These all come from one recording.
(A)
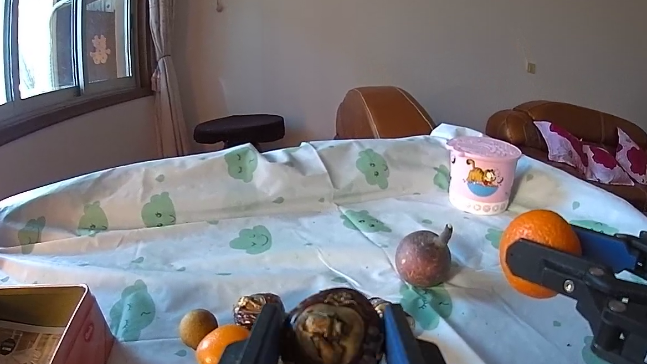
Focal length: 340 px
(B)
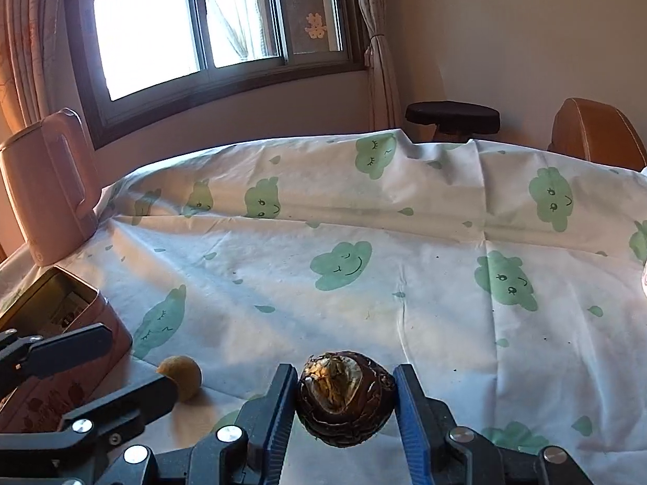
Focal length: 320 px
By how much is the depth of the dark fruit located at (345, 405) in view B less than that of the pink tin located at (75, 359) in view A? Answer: 4.8 cm
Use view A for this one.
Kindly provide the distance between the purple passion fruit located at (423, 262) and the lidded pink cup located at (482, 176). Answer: around 19.5 cm
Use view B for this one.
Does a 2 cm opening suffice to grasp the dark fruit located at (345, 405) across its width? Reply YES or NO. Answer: NO
